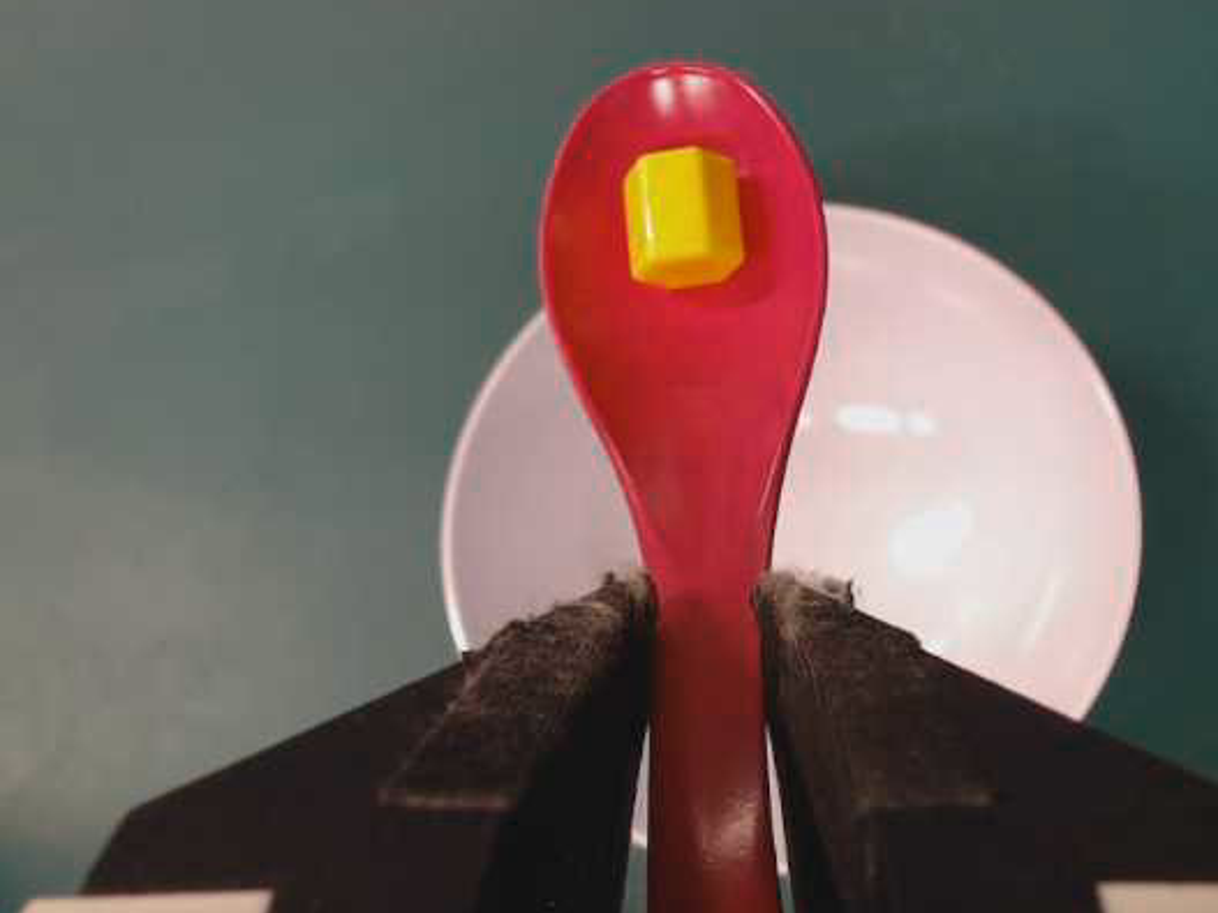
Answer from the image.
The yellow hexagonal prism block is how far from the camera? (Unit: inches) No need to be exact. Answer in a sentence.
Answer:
Looking through the camera, the yellow hexagonal prism block is about 6 inches away.
